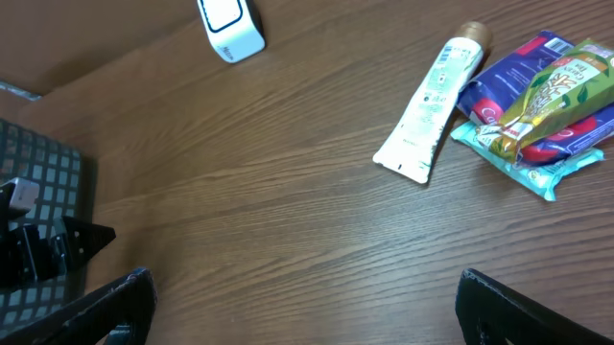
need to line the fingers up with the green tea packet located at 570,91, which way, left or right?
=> right
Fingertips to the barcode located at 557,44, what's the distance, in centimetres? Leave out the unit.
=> 40.4
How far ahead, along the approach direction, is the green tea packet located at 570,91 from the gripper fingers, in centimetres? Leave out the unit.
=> 20.5
